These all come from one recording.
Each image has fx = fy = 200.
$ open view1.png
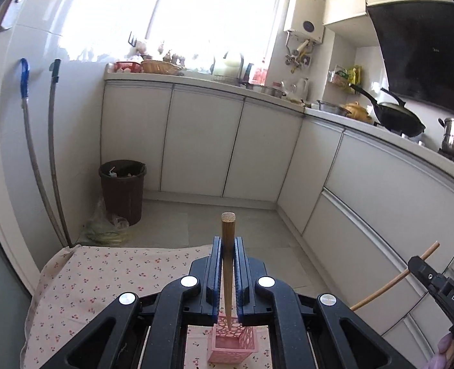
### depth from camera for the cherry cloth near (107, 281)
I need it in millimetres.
383

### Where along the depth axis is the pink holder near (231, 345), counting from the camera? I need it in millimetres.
306

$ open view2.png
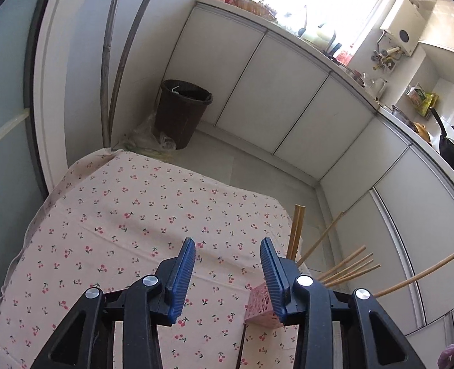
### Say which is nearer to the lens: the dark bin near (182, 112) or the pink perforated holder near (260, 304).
pink perforated holder

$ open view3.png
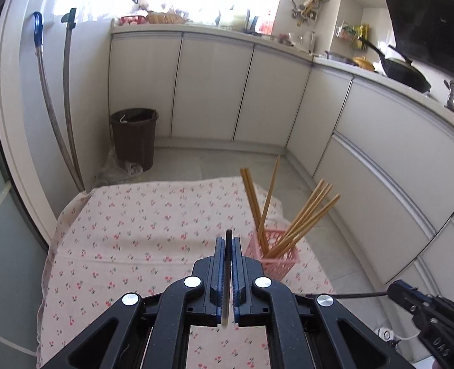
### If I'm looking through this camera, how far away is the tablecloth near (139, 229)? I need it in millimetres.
404

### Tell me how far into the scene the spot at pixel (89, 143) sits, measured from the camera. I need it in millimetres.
774

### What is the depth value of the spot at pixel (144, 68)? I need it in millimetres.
883

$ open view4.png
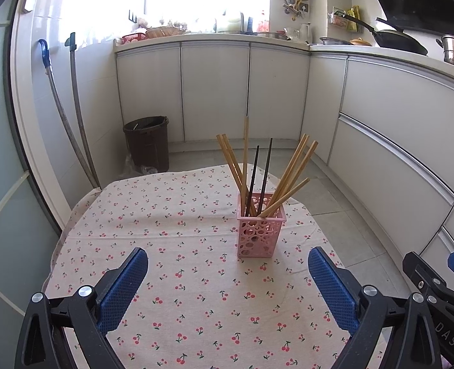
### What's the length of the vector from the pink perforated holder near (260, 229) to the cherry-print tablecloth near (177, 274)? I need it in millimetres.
165

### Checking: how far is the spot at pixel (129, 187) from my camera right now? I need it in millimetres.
535

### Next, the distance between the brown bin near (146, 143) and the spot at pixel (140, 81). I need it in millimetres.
422

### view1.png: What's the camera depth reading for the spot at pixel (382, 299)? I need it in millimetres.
470

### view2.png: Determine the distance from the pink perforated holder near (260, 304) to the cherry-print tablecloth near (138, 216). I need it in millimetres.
273

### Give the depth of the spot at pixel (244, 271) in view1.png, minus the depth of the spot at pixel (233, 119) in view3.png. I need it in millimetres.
-1116

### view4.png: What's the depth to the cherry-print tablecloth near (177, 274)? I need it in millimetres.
318

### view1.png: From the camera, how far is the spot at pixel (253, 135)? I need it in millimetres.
1154

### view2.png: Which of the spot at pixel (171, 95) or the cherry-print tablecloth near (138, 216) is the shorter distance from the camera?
cherry-print tablecloth near (138, 216)

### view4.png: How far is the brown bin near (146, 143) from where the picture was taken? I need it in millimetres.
944

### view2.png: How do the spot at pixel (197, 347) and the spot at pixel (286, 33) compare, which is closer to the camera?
spot at pixel (197, 347)

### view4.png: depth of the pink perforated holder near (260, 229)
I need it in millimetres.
313

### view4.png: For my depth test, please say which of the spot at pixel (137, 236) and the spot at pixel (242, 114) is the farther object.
spot at pixel (242, 114)

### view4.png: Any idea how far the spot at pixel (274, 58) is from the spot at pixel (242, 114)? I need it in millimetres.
424

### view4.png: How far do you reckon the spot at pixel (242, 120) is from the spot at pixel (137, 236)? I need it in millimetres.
1042

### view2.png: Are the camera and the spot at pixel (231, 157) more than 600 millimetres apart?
Yep

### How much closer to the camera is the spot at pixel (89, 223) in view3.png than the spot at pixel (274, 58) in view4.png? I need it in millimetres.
634

